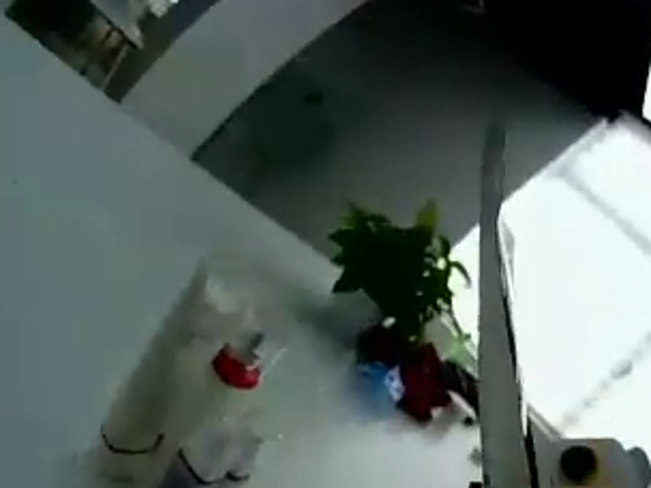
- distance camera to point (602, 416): 1.84 m
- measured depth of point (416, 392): 0.99 m
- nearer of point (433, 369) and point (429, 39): Point (433, 369)
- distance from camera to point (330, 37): 3.55 m
